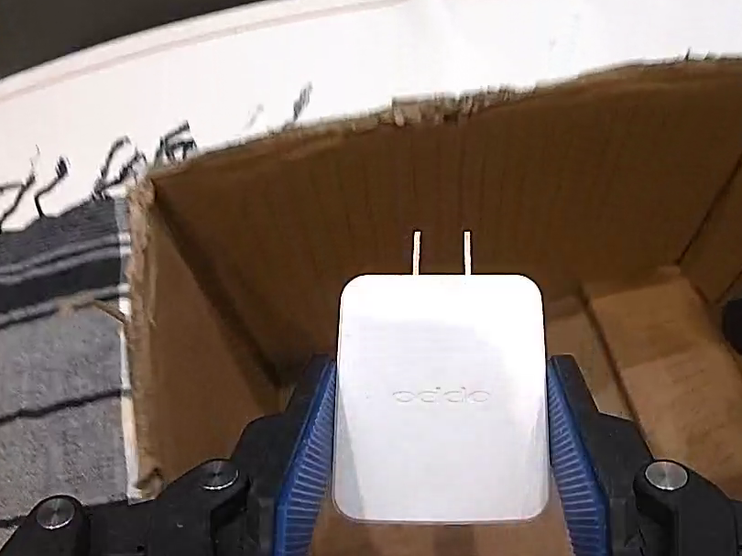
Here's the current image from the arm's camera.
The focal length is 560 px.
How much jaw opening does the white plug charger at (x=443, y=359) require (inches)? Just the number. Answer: 1.6
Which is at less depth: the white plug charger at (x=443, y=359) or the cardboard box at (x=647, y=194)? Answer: white plug charger
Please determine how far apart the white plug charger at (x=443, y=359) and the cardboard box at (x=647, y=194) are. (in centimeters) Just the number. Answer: 14.5
